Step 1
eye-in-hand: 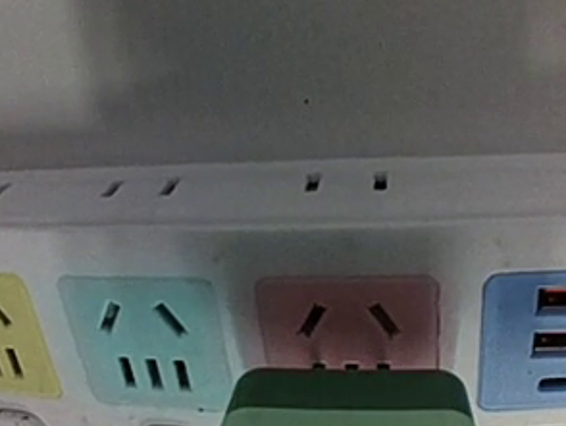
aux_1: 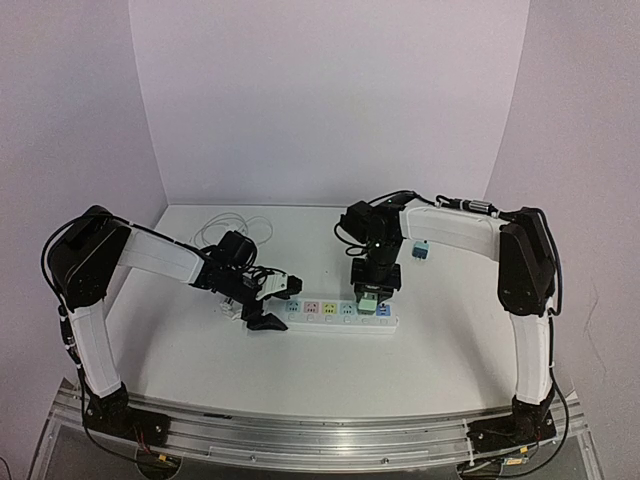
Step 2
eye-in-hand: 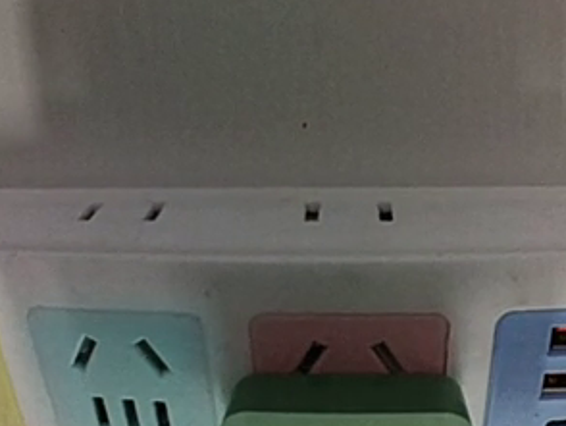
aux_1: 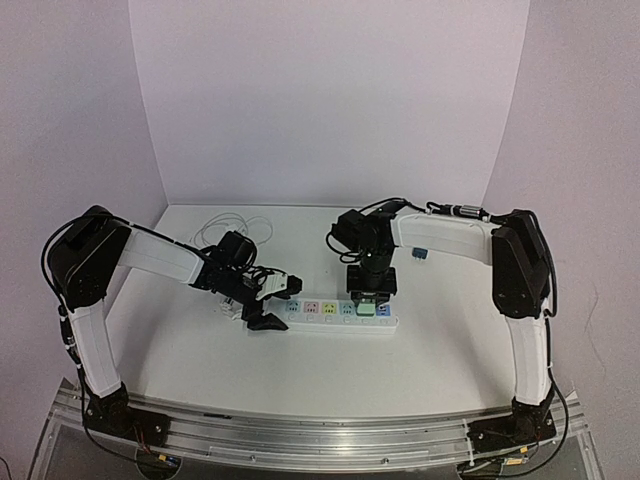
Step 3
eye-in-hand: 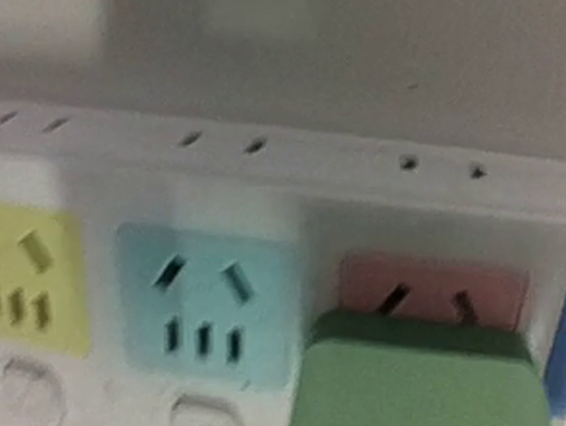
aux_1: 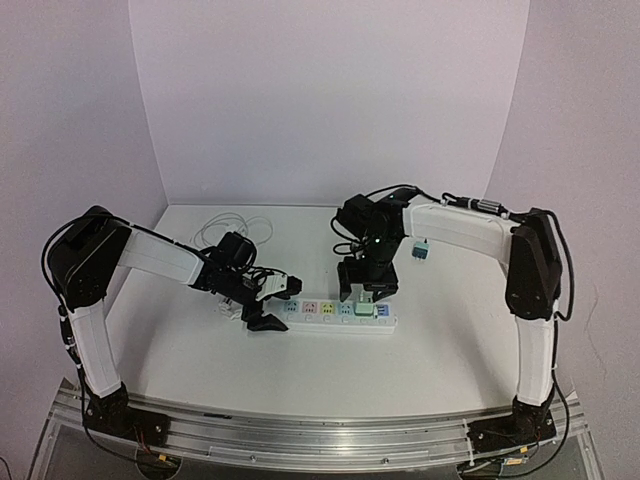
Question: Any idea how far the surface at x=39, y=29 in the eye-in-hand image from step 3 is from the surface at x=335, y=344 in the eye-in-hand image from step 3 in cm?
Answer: 9.4 cm

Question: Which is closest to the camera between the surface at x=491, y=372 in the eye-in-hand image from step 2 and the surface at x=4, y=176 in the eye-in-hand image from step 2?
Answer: The surface at x=491, y=372 in the eye-in-hand image from step 2

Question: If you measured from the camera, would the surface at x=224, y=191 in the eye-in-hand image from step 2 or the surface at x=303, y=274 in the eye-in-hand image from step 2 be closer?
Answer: The surface at x=303, y=274 in the eye-in-hand image from step 2

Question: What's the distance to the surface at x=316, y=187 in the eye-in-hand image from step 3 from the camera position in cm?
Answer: 11.4 cm

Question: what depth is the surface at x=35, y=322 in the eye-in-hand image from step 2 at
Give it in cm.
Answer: 11.2 cm

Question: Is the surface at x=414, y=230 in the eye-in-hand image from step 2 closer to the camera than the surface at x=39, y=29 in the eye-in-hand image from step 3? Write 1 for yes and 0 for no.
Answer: 1

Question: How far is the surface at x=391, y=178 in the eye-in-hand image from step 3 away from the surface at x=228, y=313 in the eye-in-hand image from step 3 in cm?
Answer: 4.0 cm

